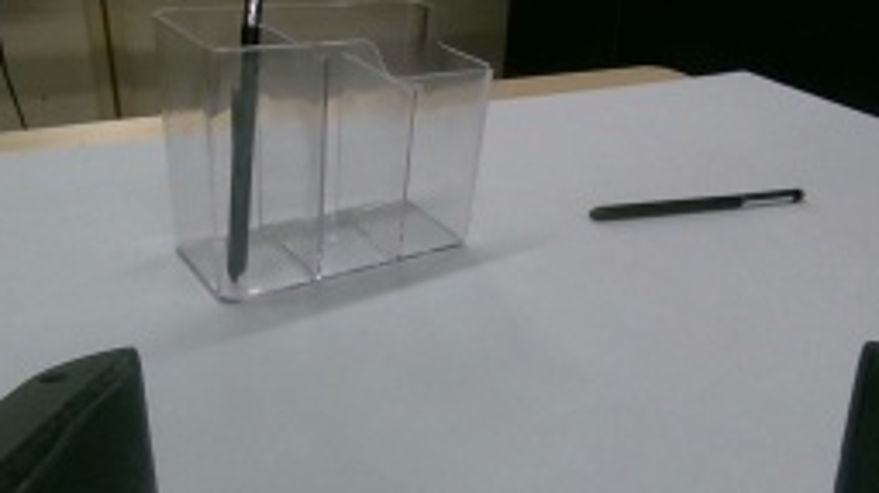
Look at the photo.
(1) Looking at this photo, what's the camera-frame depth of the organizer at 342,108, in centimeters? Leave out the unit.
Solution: 28.2
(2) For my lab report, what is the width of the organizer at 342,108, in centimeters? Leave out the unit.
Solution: 13.3
